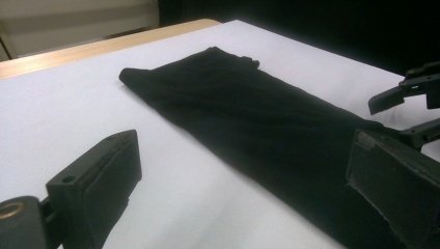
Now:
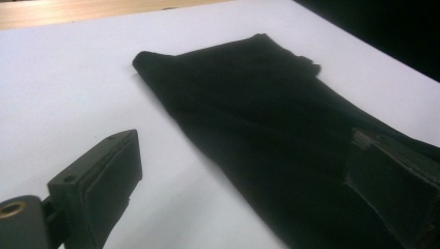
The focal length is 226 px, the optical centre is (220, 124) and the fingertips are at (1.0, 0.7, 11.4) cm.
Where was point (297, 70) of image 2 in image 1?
[242, 66]
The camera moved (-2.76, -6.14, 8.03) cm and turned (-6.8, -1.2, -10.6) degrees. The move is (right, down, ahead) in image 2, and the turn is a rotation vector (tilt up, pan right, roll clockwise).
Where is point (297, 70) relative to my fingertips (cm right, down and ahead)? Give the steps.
Same point in image 1: (242, 66)
Lens distortion: small
Corrected for the turn = (242, 66) rotated by (6.8, 1.2, 10.6) degrees = (261, 42)
Parallax in x = 261 - 297 = -36 px
Pixels from centre = 261 - 220 = 41 px
Depth = (focal length * move right - pixels from centre * move ahead) / parallax = (226 * (-2.76) - 41 * 8.03) / (-36) = (-623.76 - 329.23) / (-36) = -952.99 / (-36) = 26.5 cm
Right of the camera = (x - centre x) * depth / focal length = (297 - 220) * 26.5 / 226 = 9.0 cm
Down from the camera = (y - centre y) * depth / focal length = (70 - 124) * 26.5 / 226 = -6.3 cm
Offset = (right, down, depth) - fingertips = (9.0, -6.3, 26.5) - (1.0, 0.7, 11.4) = (8.0, -7.0, 15.1) cm
Between the fingers? no
